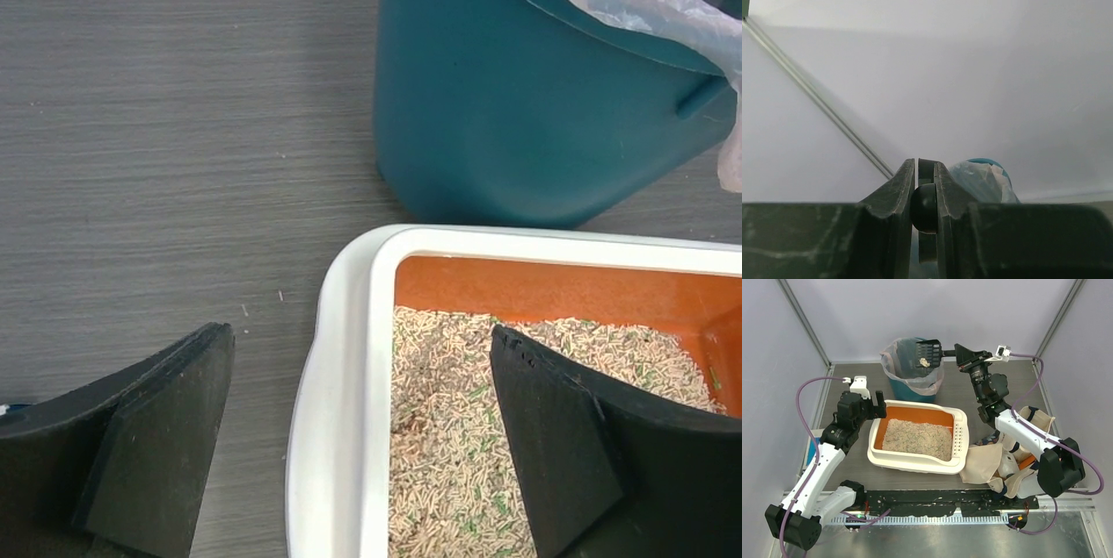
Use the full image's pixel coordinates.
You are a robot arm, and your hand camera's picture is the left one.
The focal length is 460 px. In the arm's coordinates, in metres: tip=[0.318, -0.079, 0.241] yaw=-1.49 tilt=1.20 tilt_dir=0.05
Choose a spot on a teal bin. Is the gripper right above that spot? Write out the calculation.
Teal bin: at (521, 118)
Where the gripper would land: (347, 375)
Error right in the picture ≈ 0.077 m
Error up in the picture ≈ 0.111 m
Picture right, in the arm's axes = (cos(yaw), sin(yaw)) = (cos(-1.49), sin(-1.49)) = (0.081, -0.997)
Picture up, in the arm's axes = (-sin(yaw), cos(yaw)) = (0.997, 0.081)
Move = error right * picture right + error up * picture up = 0.077 * (0.081, -0.997) + 0.111 * (0.997, 0.081) = (0.117, -0.068) m
New position = tip + move = (0.318, -0.079) + (0.117, -0.068) = (0.435, -0.147) m
Length of the move = sqrt(0.117^2 + (-0.068)^2) = 0.135 m
Lined up (within 0.02 m)? 0.135 >= 0.02, so no
